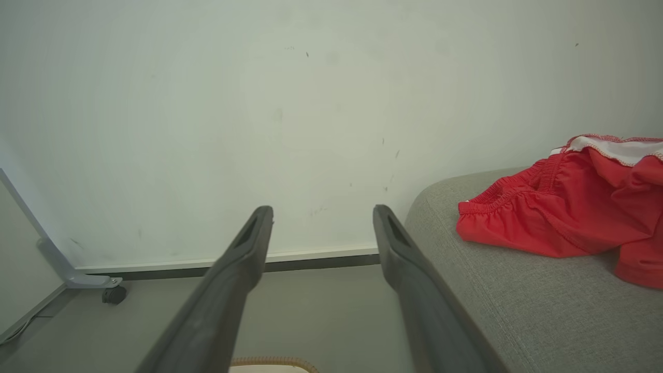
farther from camera: the red garment at (564, 213) than the point at (176, 51)?
A) No
B) Yes
=> A
Quick one: depth of the point at (100, 353)?
A) 0.626 metres
B) 0.366 metres
C) 0.214 metres
=> A
Please report the distance between the lens and the point at (75, 343).
A) 0.656 metres
B) 1.028 metres
=> A
Guess how far the point at (182, 44) is from the lens.
A) 0.146 metres
B) 0.078 metres
C) 0.274 metres
D) 0.514 metres
=> D
From the camera's viewpoint, is the point at (308, 230) closer in than the point at (335, 133)?
A) Yes
B) No
=> B
Give me the range from the camera to the point at (232, 121).
A) 0.936 metres
B) 0.588 metres
C) 0.370 metres
=> B
